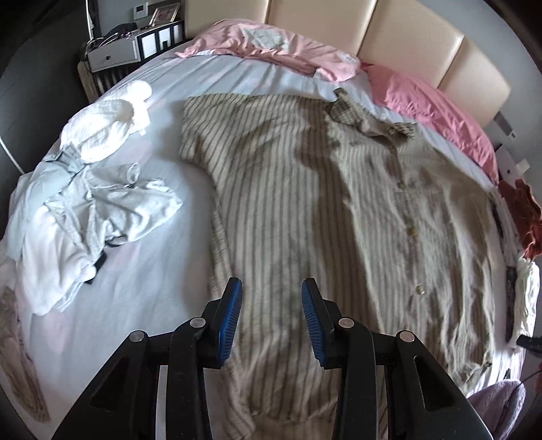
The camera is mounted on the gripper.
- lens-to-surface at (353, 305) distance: 23.6 centimetres
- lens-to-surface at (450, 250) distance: 30.3 centimetres
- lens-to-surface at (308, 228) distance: 28.4 centimetres
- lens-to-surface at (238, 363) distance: 19.7 centimetres
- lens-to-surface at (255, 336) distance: 21.5 centimetres
